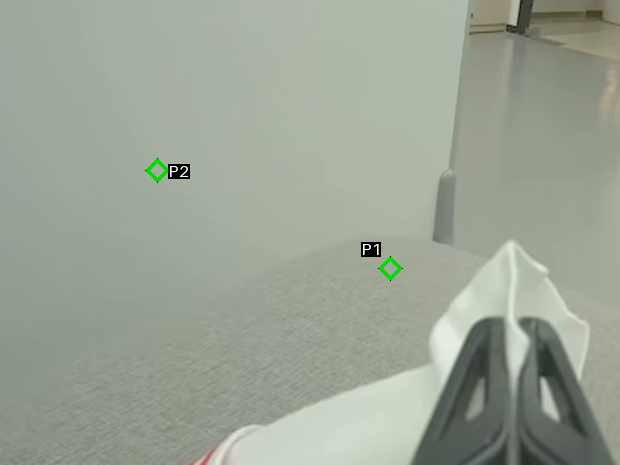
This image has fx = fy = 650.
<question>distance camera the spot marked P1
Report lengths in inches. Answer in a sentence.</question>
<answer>The spot marked P1 sits about 23in away.</answer>
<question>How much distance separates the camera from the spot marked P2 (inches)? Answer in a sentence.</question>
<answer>I'd say 30in.</answer>
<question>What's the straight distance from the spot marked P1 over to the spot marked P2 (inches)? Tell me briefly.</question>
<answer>About 12in, straight-line.</answer>
